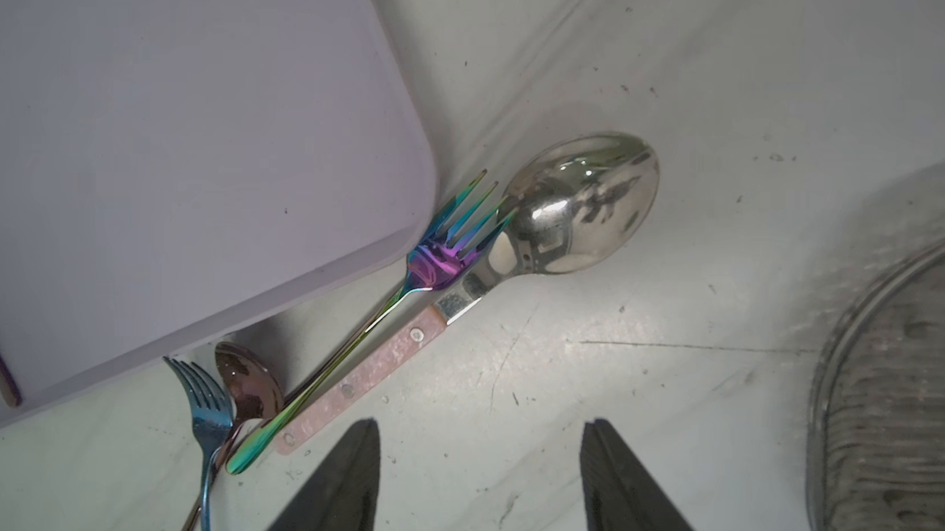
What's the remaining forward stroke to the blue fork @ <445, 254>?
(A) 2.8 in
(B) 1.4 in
(A)
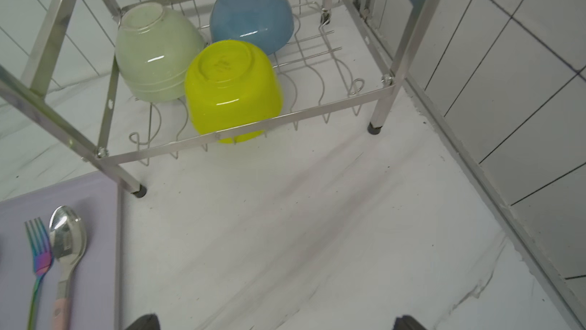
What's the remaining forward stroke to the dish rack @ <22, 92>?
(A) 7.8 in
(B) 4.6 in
(B)
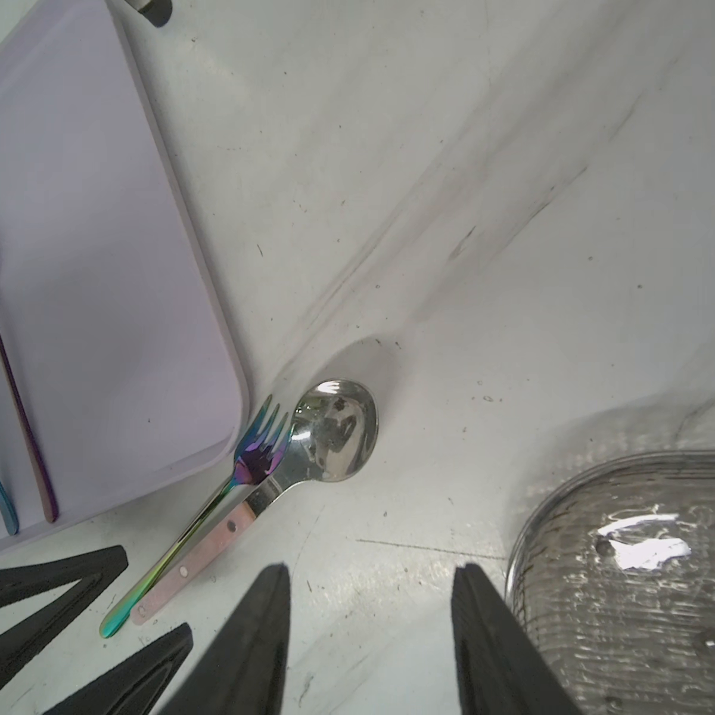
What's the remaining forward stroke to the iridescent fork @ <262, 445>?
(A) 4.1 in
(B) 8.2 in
(A)
